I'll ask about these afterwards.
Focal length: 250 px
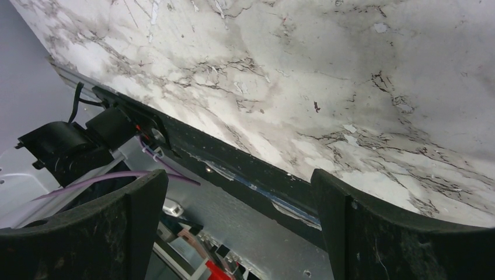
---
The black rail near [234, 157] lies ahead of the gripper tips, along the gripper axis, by 10.2 centimetres.
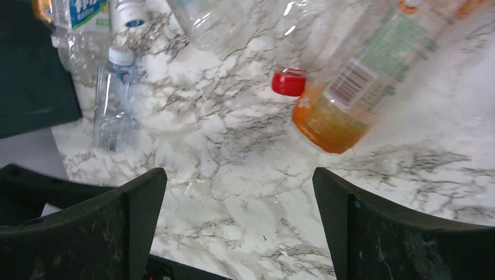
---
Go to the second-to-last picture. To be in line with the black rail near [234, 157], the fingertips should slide 1.1 centimetres to the left.
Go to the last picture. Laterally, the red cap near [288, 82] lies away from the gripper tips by 4.3 centimetres to the right.
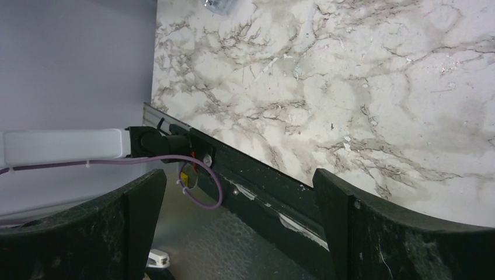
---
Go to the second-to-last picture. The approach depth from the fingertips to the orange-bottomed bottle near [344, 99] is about 6.3 centimetres.
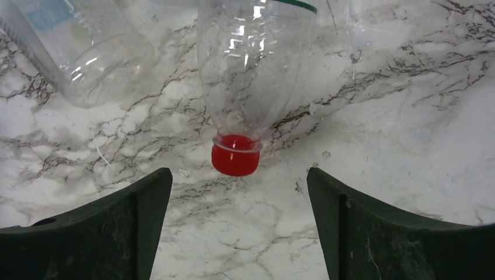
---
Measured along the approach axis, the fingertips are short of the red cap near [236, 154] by 1.2 centimetres.
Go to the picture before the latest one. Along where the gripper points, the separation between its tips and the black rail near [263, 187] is 14.0 centimetres.
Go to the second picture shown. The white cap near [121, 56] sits 30.4 centimetres from the gripper's fingertips.
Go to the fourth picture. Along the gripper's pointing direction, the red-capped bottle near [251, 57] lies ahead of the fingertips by 7.8 centimetres.
